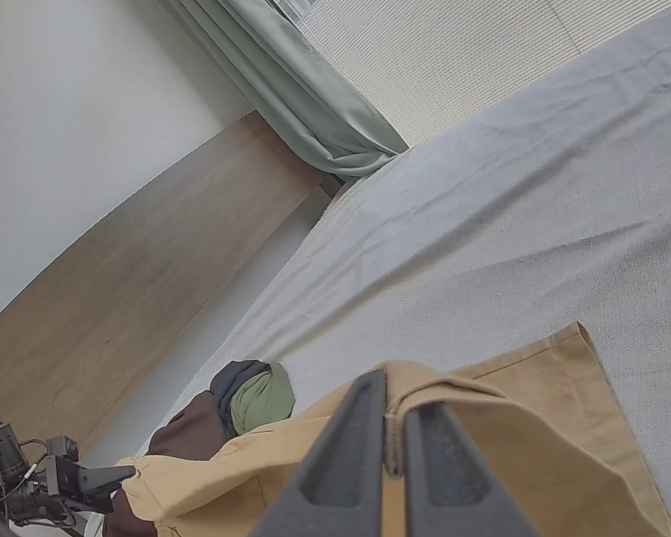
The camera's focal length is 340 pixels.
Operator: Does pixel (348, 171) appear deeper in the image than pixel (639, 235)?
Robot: yes
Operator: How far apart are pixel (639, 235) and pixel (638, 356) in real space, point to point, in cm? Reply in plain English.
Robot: roughly 11.9 centimetres
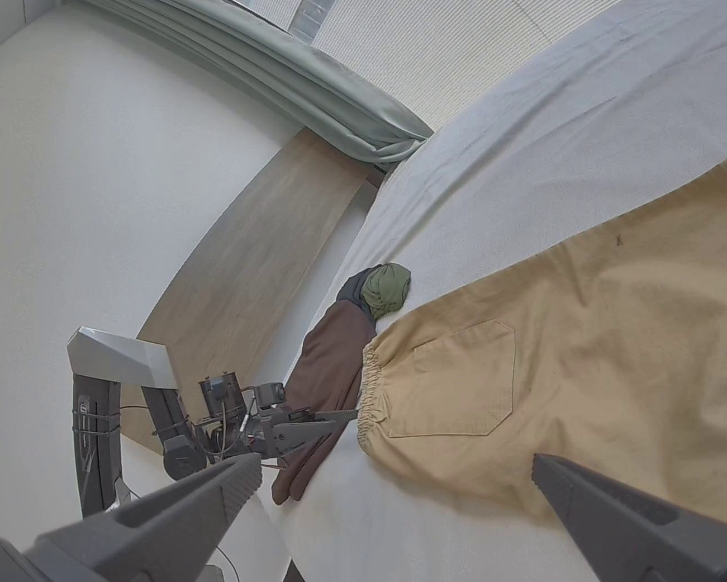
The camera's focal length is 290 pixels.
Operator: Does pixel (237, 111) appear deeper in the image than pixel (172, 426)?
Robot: yes
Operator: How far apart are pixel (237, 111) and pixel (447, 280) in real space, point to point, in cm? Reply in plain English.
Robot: roughly 136.6 centimetres
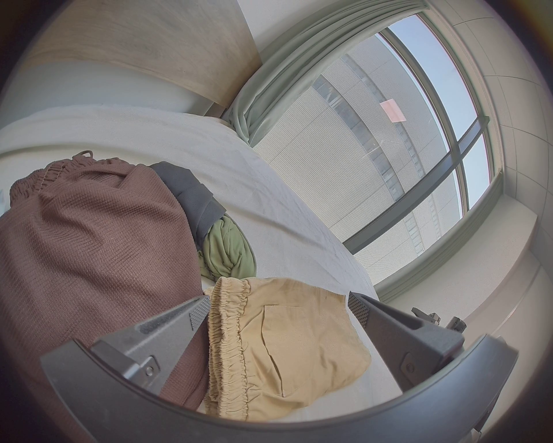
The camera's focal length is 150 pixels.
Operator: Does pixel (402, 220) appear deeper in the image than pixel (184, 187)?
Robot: yes
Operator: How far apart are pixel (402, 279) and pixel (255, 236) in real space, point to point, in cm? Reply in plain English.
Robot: roughly 195.5 centimetres
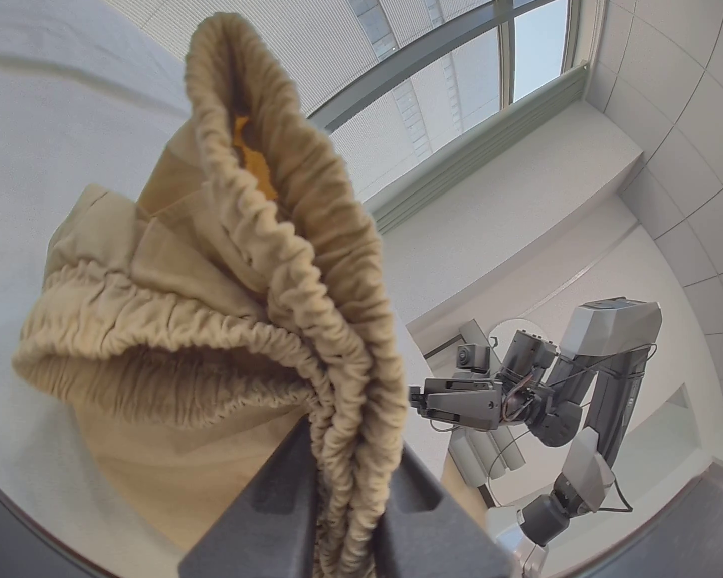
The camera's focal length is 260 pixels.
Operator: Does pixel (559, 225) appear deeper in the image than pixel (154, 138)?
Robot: yes
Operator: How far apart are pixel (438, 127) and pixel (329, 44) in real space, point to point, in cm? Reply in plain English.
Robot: roughly 100.9 centimetres
